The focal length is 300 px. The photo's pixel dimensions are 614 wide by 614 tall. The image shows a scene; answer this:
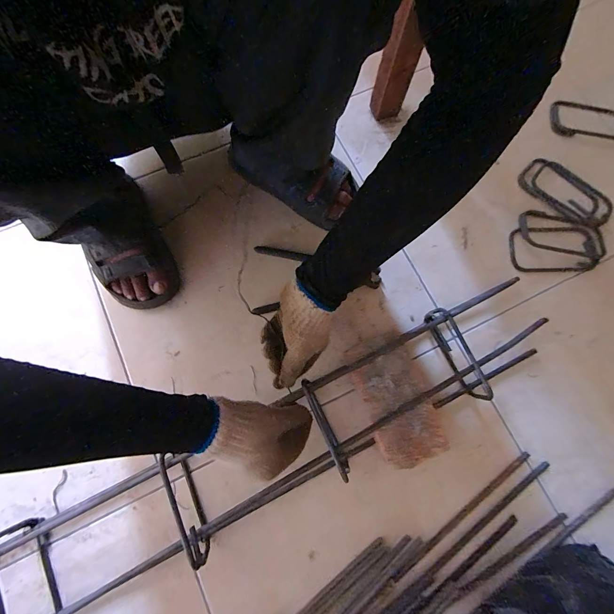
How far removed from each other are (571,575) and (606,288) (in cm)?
42.6

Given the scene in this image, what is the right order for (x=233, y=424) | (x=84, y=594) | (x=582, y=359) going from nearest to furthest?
(x=233, y=424)
(x=84, y=594)
(x=582, y=359)

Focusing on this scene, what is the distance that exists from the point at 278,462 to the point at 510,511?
14.67 inches

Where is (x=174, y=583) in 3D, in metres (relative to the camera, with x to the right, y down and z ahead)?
(-0.181, 0.377, 0.414)

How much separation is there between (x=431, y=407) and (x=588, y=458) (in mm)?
274

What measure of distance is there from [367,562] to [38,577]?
45.8cm

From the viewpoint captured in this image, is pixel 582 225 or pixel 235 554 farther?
pixel 582 225

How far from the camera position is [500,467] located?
1.519 feet

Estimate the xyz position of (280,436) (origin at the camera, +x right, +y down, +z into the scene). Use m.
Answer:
(-0.031, 0.150, 0.350)

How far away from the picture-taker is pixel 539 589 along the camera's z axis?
1.307ft

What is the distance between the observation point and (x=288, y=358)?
38.5 centimetres

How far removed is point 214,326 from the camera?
500 mm

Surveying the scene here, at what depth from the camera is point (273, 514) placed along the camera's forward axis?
1.424 ft

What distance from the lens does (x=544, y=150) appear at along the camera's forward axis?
28.00 inches

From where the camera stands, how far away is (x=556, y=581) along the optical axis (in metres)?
0.40

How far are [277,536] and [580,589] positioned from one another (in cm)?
39.9

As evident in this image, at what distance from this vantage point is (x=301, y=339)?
14.42 inches

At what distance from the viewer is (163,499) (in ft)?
1.42

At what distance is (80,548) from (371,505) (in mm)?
406

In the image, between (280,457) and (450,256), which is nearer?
(280,457)

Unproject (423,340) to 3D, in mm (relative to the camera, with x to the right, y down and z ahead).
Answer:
(193, 55, 500)

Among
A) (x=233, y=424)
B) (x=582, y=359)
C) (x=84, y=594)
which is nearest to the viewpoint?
(x=233, y=424)

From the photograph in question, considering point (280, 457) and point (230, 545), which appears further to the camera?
point (230, 545)
